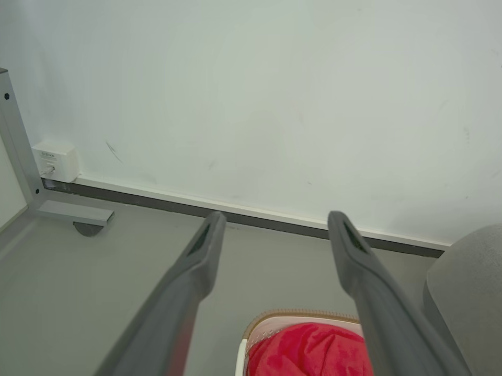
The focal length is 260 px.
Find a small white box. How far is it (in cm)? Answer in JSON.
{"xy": [55, 154], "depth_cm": 64.6}
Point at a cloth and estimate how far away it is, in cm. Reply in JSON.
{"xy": [313, 349], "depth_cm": 43.2}
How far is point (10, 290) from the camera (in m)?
0.509
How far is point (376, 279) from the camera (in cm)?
7.4
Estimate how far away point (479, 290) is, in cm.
49.9
